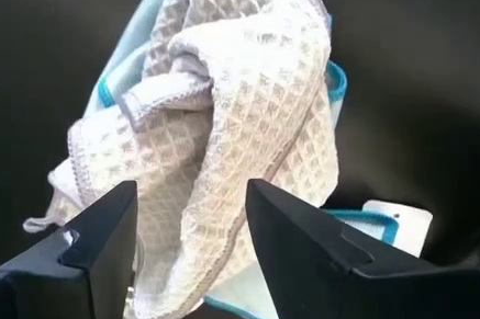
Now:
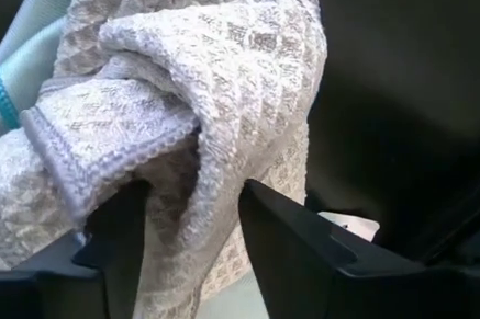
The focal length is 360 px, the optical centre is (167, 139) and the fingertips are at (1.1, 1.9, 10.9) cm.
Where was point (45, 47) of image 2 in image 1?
[137, 62]
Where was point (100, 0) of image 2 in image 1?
[170, 26]
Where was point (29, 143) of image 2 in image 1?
[118, 108]
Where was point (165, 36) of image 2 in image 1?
[199, 37]
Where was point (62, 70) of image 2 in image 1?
[146, 76]
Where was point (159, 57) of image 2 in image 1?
[194, 49]
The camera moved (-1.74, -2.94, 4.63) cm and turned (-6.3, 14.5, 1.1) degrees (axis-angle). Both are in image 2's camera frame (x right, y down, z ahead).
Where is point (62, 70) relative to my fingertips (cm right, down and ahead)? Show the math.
Same point in image 1: (146, 76)
Lens distortion: small
Corrected for the turn = (146, 76) rotated by (6.3, -14.5, -1.1) degrees = (47, 31)
Parallax in y = 31 - 70 = -39 px
Pixels from centre = 31 - 139 = -108 px
Depth = (focal length * move down - pixels from centre * move ahead) / parallax = (360 * (-2.94) - (-108) * 4.63) / (-39) = (-1058.4 - (-500.04)) / (-39) = -558.36 / (-39) = 14.3 cm
Right of the camera = (x - centre x) * depth / focal length = (62 - 167) * 14.3 / 360 = -4.2 cm
Down from the camera = (y - centre y) * depth / focal length = (70 - 139) * 14.3 / 360 = -2.7 cm
From the fingertips = (right, down, depth) - fingertips = (-4.2, -2.7, 14.3) - (1.1, 1.9, 10.9) = (-5.3, -4.6, 3.4) cm
Between the fingers? no
